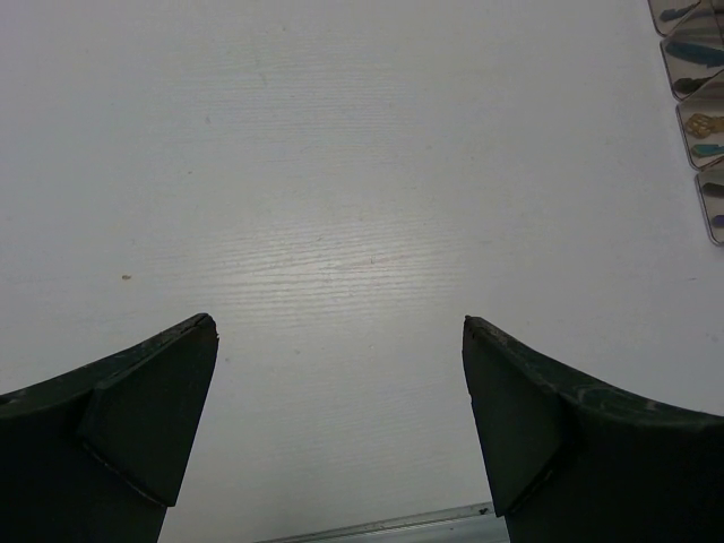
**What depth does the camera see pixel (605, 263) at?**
Maybe 40.2 cm.

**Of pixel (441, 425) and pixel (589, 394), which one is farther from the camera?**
pixel (441, 425)

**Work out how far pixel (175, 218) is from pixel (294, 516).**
My estimate is 25.2 cm.

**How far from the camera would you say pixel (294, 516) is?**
Depth: 32.7 cm.

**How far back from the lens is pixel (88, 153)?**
Approximately 37.3 cm.

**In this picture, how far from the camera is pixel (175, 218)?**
Maybe 36.8 cm.

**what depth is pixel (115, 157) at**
About 37.5 cm.

